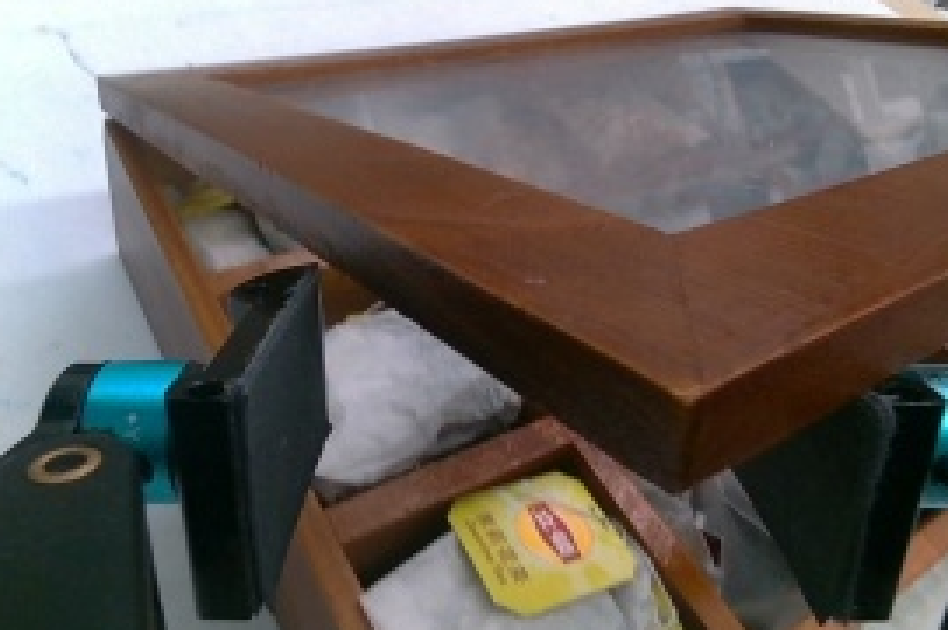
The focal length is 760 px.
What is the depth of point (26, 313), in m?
0.22
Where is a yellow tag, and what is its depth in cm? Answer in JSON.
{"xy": [547, 551], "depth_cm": 14.9}
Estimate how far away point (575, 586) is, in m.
0.14
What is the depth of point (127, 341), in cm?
21.9
